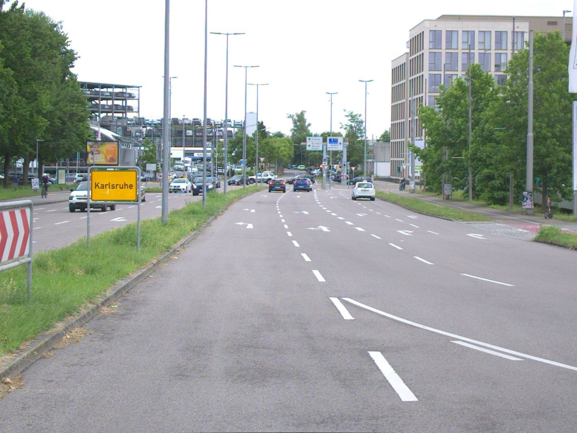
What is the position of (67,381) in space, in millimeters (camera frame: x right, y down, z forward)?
(-1775, 1316, 9948)

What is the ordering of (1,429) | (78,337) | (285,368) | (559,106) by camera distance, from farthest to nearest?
(559,106) → (78,337) → (285,368) → (1,429)

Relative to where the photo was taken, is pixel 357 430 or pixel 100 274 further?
pixel 100 274

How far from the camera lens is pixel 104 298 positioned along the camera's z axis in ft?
50.1

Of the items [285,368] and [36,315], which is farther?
[36,315]

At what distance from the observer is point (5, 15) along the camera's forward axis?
257 ft

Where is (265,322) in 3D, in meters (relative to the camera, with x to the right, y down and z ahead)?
(-0.27, 1.25, 14.74)

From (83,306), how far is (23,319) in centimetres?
161

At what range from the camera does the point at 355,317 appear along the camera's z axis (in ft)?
50.7

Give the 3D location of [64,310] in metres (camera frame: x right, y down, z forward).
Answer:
(-2.39, 1.00, 13.17)

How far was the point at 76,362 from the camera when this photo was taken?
11.0 meters

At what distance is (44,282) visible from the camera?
52.5 feet

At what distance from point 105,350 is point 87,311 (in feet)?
6.58

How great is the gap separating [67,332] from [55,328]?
1.35ft

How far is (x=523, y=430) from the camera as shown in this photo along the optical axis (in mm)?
8259

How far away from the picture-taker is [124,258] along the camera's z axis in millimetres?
22040

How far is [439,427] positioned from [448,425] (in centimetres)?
23

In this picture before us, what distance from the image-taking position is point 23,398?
357 inches

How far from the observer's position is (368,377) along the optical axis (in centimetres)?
1046

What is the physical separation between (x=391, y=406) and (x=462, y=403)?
0.55m

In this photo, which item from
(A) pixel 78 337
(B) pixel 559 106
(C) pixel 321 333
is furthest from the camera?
(B) pixel 559 106

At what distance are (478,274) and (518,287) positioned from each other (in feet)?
10.7

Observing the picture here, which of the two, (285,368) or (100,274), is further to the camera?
(100,274)
